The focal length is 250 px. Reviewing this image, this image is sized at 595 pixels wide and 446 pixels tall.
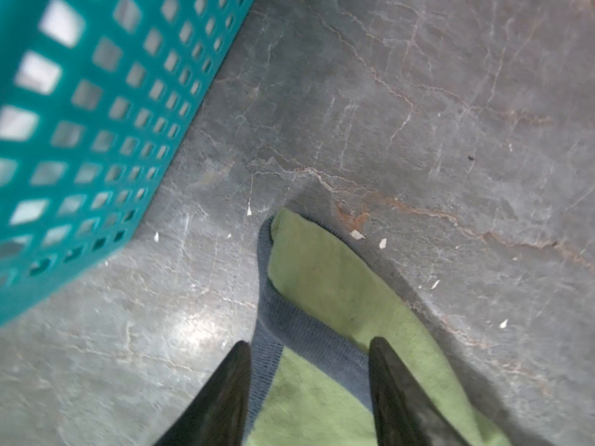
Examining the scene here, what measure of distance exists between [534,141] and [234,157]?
154mm

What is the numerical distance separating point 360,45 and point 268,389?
6.82 inches

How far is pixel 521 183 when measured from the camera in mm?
124

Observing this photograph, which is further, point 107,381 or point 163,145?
point 107,381

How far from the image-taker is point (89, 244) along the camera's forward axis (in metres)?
0.106

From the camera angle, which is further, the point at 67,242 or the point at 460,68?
the point at 460,68

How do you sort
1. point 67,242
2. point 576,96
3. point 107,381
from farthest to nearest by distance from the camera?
point 107,381, point 576,96, point 67,242

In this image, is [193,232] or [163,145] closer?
[163,145]

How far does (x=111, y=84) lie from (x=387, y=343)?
0.115 meters

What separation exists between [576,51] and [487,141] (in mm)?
60

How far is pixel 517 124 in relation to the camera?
12.3 cm

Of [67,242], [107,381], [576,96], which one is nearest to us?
[67,242]

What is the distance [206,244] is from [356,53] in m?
0.124

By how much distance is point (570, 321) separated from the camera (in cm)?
12.3

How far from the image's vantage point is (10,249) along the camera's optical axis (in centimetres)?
7.2

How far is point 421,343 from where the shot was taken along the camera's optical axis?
12.0 centimetres

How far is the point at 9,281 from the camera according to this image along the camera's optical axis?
0.077 m

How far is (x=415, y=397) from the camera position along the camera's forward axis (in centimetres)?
6.2

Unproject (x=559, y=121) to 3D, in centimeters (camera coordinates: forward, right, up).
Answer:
(12.1, 13.2, 4.8)

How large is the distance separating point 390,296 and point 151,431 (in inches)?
5.88

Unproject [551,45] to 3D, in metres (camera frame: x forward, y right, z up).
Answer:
(0.120, 0.128, 0.084)

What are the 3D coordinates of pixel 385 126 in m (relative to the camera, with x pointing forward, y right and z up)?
(0.130, 0.046, 0.047)

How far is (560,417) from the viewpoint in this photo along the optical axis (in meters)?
0.125
